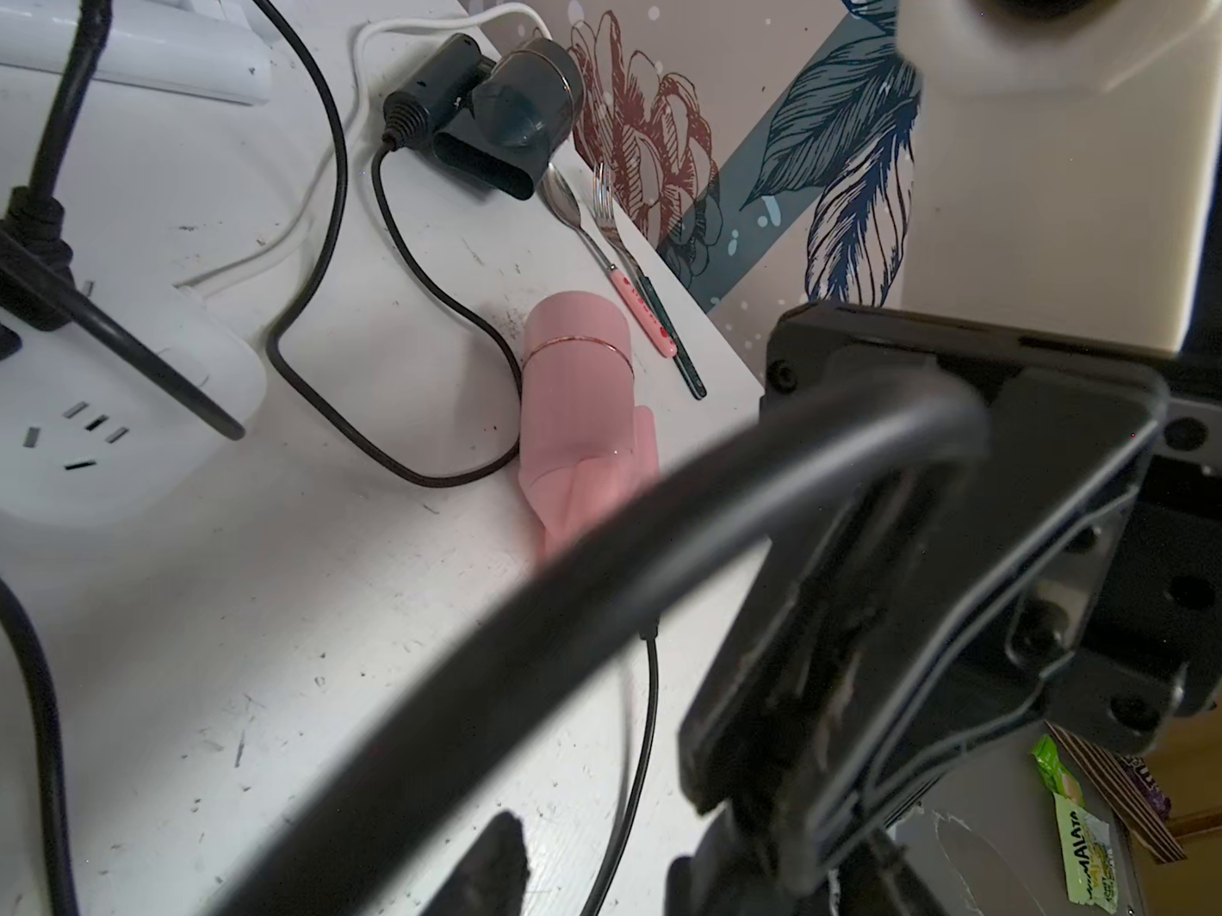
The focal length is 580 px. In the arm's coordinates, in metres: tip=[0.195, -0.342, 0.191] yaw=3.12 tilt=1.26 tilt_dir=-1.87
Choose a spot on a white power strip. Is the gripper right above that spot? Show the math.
White power strip: at (52, 439)
Going straight down, the gripper lands at: (677, 833)
Gap right in the picture: about -0.134 m
Gap up in the picture: about 0.109 m
Picture right, in the arm's axes = (cos(yaw), sin(yaw)) = (cos(3.12), sin(3.12)) = (-1.000, 0.022)
Picture up, in the arm's axes = (-sin(yaw), cos(yaw)) = (-0.022, -1.000)
Move = gap right * picture right + gap up * picture up = -0.134 * (-1.000, 0.022) + 0.109 * (-0.022, -1.000) = (0.132, -0.112) m
Target = tip + move = (0.195, -0.342) + (0.132, -0.112) = (0.327, -0.454) m
Length of the move = sqrt(0.132^2 + (-0.112)^2) = 0.173 m
Lined up (within 0.02 m)? 0.173 >= 0.02, so no
